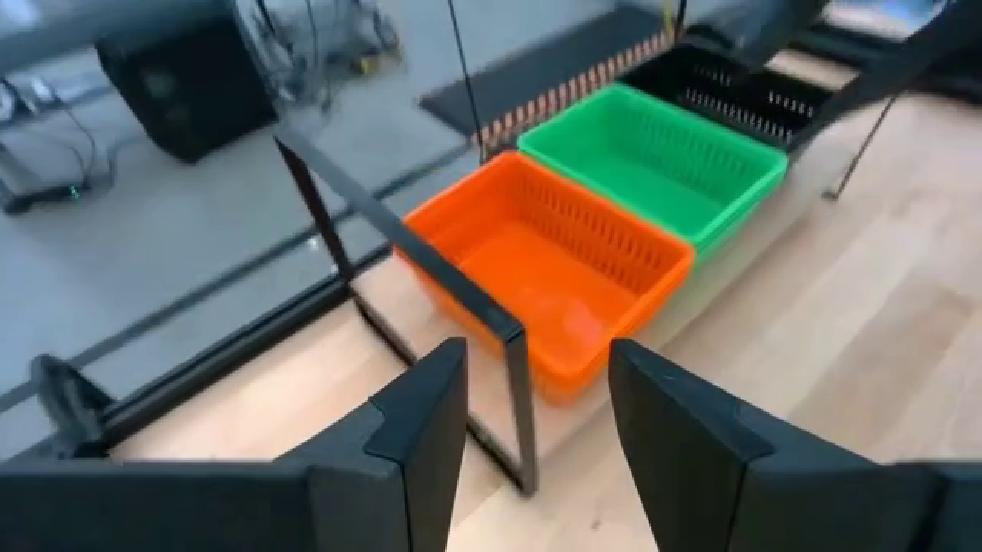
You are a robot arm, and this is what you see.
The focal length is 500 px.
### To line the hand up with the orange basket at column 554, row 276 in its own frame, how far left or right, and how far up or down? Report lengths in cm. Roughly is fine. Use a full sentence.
The sideways and vertical offset from the gripper's axis to the orange basket at column 554, row 276 is 3 cm to the right and 7 cm down.

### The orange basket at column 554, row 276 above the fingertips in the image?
Yes.

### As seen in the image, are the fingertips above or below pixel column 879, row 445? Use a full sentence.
In the image, the fingertips are above pixel column 879, row 445.

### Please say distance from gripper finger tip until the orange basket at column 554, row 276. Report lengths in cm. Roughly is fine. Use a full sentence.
The gap from the gripper tips to the orange basket at column 554, row 276 is around 26 cm.

